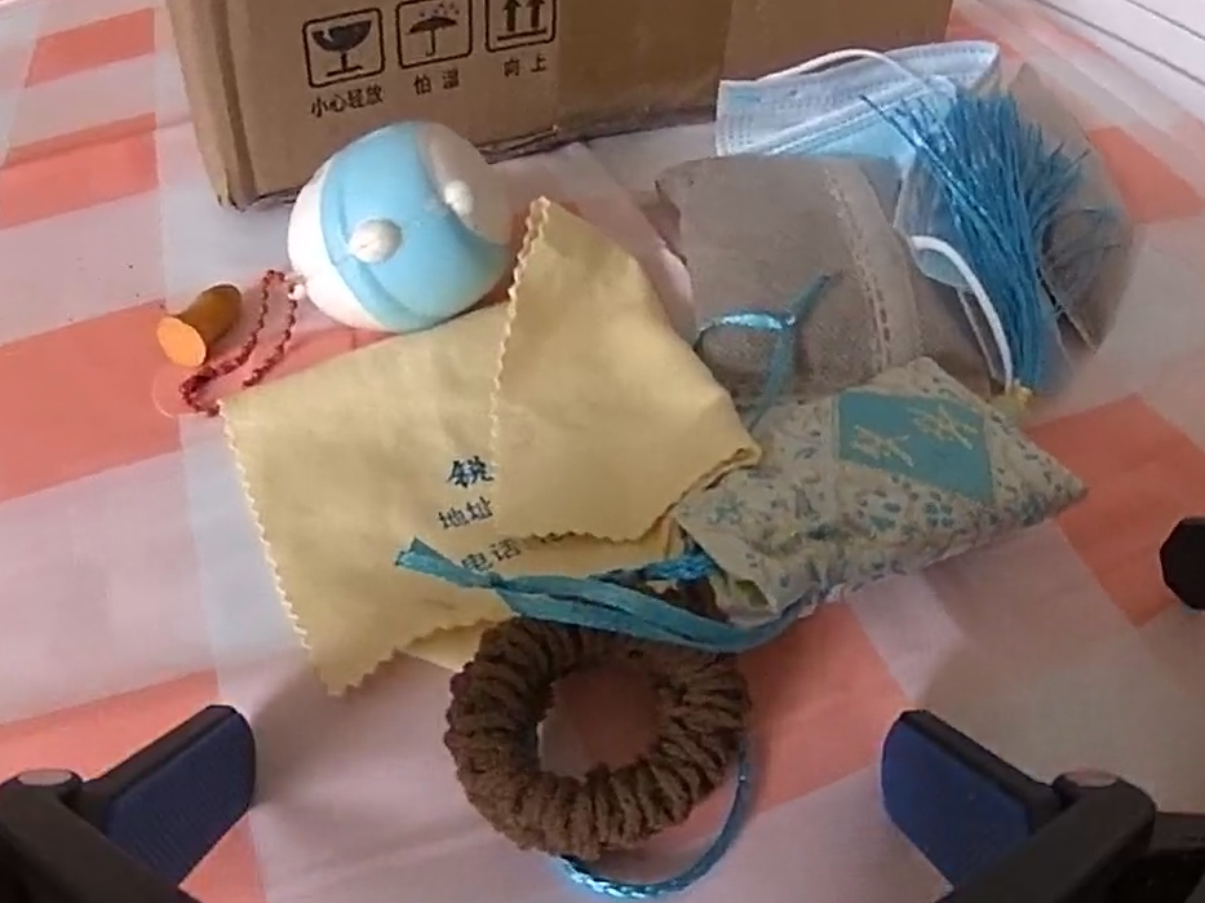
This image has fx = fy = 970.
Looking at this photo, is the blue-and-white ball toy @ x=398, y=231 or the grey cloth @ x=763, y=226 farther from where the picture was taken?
The grey cloth sits farther back.
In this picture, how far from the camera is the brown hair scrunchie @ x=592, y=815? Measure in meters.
The depth is 0.132m.
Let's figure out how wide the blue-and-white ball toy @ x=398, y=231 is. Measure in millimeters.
About 48mm across.
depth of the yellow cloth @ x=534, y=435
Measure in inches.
The camera is 7.7in from the yellow cloth @ x=534, y=435.
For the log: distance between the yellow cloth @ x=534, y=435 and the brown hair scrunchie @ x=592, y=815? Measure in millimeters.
About 86mm apart.
